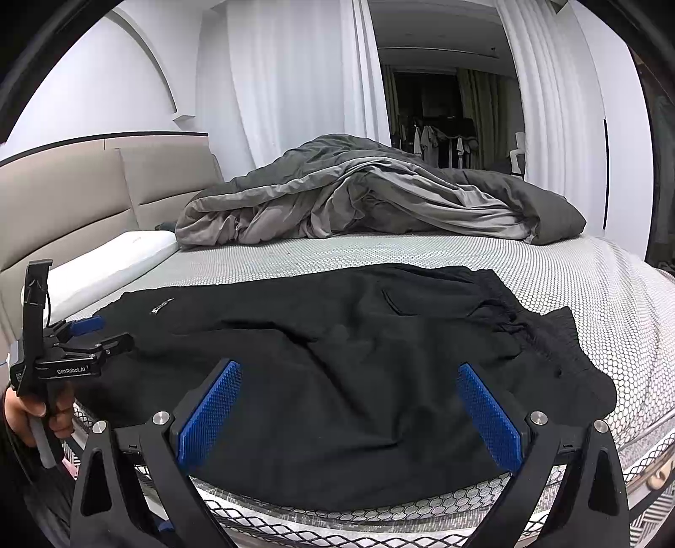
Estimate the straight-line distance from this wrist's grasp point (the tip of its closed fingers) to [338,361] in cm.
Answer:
12.8

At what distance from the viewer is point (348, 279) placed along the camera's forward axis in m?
0.446

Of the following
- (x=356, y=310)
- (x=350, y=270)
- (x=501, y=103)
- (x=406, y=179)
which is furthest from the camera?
(x=501, y=103)

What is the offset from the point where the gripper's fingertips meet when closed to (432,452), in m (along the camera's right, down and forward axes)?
(0.064, 0.086, 0.021)

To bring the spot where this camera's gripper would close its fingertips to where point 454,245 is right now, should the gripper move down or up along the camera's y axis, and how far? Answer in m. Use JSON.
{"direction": "up", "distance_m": 0.136}

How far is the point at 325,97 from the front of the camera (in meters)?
1.391

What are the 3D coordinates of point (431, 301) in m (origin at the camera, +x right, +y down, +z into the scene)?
(0.124, 0.024, 0.349)

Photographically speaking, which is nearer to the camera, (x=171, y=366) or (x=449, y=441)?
(x=449, y=441)

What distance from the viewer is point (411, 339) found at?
0.256 m

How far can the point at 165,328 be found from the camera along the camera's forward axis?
357 millimetres

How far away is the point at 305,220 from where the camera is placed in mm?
808

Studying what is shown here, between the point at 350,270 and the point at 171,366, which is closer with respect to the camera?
the point at 171,366

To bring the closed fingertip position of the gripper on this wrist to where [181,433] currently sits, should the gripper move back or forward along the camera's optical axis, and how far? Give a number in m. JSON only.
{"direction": "back", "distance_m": 0.068}

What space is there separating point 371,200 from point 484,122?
9.753 ft

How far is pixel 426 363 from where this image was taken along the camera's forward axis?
223mm

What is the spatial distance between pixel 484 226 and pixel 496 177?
21.1 centimetres

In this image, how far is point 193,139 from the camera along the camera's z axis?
1.352 metres

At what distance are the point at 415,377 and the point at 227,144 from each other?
1978 millimetres

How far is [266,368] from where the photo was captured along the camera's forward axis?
9.97 inches

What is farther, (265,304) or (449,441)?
(265,304)

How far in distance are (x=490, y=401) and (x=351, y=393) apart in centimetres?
15.4

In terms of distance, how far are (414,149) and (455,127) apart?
66.1 centimetres

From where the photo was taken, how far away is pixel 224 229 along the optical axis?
0.781 m

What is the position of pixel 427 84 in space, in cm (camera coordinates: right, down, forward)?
(109.3, -261.5, 247.3)

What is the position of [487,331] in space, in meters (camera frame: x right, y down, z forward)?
(0.164, 0.053, 0.256)

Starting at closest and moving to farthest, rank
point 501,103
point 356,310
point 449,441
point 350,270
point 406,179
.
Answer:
point 449,441, point 356,310, point 350,270, point 406,179, point 501,103

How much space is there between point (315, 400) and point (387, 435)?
7.4 cm
